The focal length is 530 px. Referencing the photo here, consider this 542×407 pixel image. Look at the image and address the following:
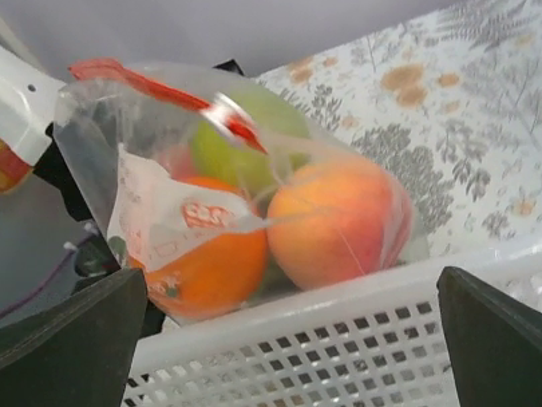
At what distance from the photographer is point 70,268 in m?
0.58

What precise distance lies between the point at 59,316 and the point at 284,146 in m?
0.20

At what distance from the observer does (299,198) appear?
0.873 ft

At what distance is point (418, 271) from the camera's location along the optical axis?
24.1 centimetres

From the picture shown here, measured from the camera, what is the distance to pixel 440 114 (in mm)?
480

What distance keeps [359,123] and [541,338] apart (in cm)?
45.0

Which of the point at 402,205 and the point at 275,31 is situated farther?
the point at 275,31

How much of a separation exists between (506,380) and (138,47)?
0.75 meters

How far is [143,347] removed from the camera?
286 mm

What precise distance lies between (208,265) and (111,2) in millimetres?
580

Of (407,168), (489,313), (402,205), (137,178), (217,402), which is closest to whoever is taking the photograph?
(489,313)

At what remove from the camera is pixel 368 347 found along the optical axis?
0.862 feet

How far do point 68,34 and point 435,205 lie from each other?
23.53 inches

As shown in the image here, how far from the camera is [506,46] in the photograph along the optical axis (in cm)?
50.6

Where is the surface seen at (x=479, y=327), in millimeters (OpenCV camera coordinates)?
(46, 27, 113)

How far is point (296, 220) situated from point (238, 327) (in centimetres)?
6.2

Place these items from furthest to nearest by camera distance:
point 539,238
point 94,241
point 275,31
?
point 275,31 > point 94,241 > point 539,238

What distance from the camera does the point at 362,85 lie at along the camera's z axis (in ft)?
1.89

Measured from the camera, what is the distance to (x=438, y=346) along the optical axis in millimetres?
254

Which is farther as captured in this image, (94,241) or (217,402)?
(94,241)

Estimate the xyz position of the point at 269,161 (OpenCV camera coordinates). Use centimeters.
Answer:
(-0.1, -2.3, 28.5)

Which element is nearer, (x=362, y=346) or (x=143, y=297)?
(x=143, y=297)

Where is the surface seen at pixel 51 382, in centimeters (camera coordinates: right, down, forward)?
(-3.9, 3.2, 9.4)
